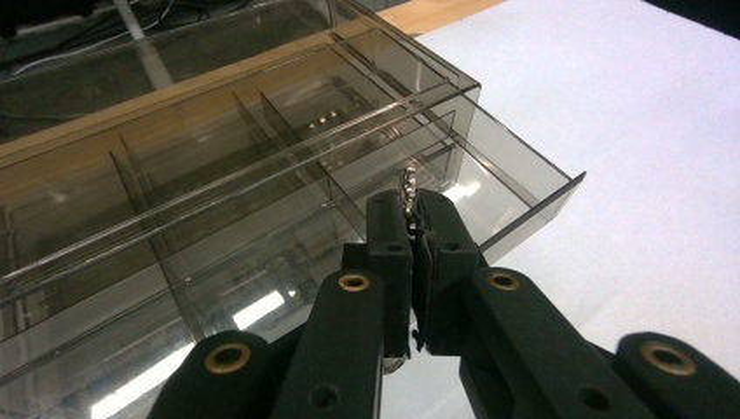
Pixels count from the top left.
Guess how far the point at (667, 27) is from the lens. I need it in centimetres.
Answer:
Approximately 40.2 centimetres.
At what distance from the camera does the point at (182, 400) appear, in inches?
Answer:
Approximately 2.0 inches.
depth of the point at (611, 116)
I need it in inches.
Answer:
Approximately 12.5 inches.
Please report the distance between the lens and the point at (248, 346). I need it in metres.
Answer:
Approximately 0.061 metres.
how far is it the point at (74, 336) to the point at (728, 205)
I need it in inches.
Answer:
Approximately 15.0 inches.
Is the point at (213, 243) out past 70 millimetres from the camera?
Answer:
Yes.
